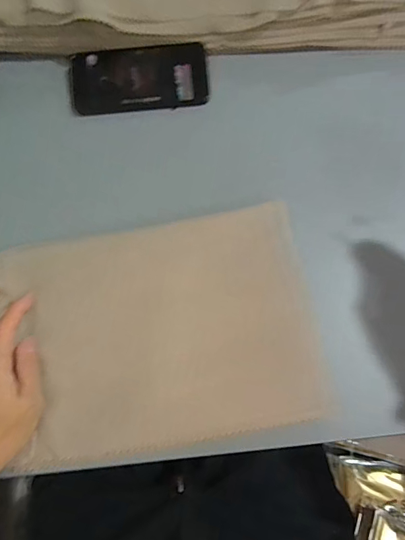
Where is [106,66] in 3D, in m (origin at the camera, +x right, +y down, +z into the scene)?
(-0.117, -0.248, 0.464)

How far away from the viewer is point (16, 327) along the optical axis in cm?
37.0

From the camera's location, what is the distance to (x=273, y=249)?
15.58 inches

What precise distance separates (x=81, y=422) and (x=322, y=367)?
232 mm

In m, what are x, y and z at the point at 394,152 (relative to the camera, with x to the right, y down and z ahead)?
(0.254, -0.155, 0.505)

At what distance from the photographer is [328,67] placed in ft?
1.727

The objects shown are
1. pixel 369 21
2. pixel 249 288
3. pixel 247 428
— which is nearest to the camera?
pixel 247 428

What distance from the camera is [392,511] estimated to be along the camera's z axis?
2.686ft

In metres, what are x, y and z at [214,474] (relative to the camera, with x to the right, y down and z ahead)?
(0.015, 0.266, 0.497)

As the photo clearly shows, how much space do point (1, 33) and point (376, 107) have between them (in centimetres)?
48.0

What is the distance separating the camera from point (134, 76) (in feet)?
1.514

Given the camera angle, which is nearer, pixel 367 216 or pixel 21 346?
pixel 21 346

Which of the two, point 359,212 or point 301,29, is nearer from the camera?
point 301,29

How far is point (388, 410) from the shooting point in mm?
376

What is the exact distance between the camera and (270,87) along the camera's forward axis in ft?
1.737

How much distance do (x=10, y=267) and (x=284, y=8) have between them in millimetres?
429

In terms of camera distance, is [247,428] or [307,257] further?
[307,257]

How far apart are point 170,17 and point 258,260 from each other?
0.310 meters

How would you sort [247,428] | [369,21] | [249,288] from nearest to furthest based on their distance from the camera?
[247,428] < [249,288] < [369,21]

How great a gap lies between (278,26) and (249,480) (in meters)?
0.565

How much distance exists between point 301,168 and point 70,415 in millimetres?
427

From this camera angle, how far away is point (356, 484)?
853mm

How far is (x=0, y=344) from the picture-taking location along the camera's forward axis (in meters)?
0.354
